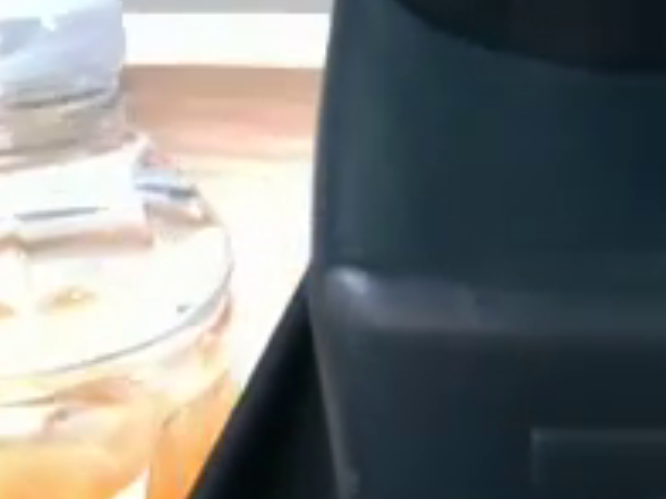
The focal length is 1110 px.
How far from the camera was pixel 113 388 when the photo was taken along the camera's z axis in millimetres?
195

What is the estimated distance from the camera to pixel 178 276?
0.197m

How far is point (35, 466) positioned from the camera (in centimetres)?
19.8

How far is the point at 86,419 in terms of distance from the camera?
0.195 metres

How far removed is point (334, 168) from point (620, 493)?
0.022 meters

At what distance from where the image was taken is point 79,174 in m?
0.196

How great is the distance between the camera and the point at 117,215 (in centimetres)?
19.6

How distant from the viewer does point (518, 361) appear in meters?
0.051

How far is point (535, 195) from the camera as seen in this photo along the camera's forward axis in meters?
0.052

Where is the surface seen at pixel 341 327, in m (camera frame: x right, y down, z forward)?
(0.001, 0.004, 0.052)

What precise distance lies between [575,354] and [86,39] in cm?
15.4

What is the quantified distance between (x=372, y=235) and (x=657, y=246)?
0.043ft

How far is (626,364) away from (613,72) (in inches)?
0.64

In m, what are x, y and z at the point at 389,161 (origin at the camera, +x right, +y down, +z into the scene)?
(0.003, -0.004, 0.055)

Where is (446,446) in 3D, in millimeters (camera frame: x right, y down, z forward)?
(6, 10, 55)

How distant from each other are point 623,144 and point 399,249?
0.042 ft

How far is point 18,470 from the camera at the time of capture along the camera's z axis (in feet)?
0.651
